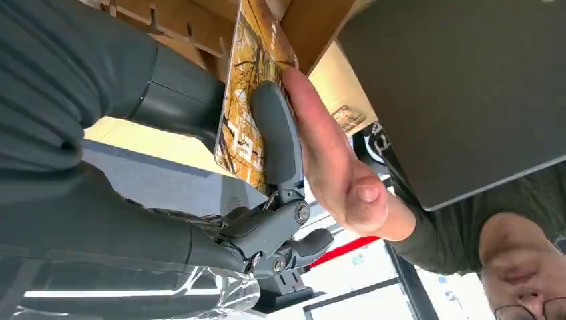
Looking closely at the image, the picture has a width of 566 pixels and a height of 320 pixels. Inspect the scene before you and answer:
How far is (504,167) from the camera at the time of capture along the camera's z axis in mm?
199

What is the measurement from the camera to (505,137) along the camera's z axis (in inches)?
8.02

